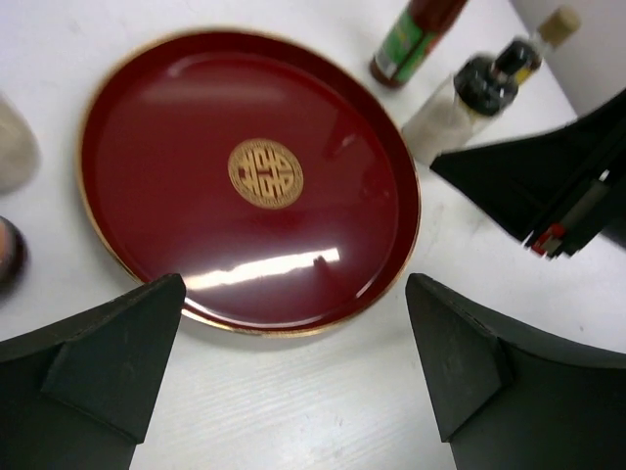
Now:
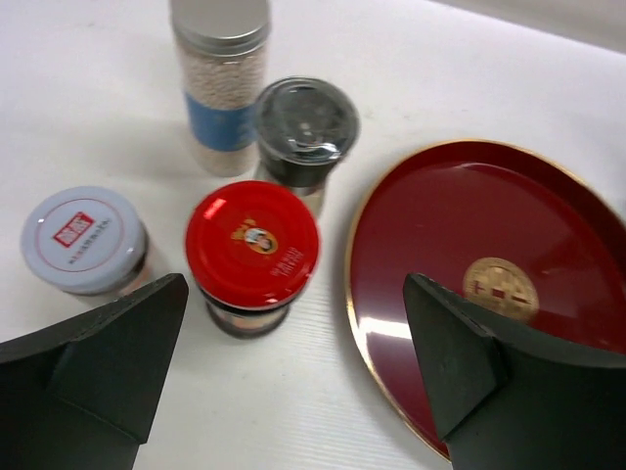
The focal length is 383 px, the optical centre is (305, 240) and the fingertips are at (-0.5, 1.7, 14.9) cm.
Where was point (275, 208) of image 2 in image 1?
out of view
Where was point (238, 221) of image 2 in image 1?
out of view
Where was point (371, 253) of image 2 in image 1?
[116, 173]
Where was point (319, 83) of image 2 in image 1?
out of view
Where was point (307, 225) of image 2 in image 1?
out of view
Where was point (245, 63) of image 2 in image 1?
out of view
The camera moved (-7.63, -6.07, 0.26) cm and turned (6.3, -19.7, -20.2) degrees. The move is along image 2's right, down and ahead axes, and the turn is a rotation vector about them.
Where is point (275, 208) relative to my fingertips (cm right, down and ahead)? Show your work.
Match in image 1: out of view, so can't triangulate
Estimated depth ≈ 19.1 cm
Right of the camera = (x - centre x) * depth / focal length = (275 - 305) * 19.1 / 383 = -1.5 cm
Down from the camera = (y - centre y) * depth / focal length = (208 - 240) * 19.1 / 383 = -1.6 cm
From the fingertips = (right, down, depth) - fingertips = (-1.5, -1.6, 19.1) - (-0.5, 1.7, 14.9) = (-1.0, -3.3, 4.2) cm
Would the fingertips close on that exact spot? no
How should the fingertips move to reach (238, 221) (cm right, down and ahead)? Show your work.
Match in image 1: out of view, so can't triangulate
Estimated depth ≈ 18.5 cm
Right of the camera = (x - centre x) * depth / focal length = (238 - 305) * 18.5 / 383 = -3.2 cm
Down from the camera = (y - centre y) * depth / focal length = (221 - 240) * 18.5 / 383 = -0.9 cm
From the fingertips = (right, down, depth) - fingertips = (-3.2, -0.9, 18.5) - (-0.5, 1.7, 14.9) = (-2.7, -2.6, 3.6) cm
Would the fingertips close on that exact spot? no
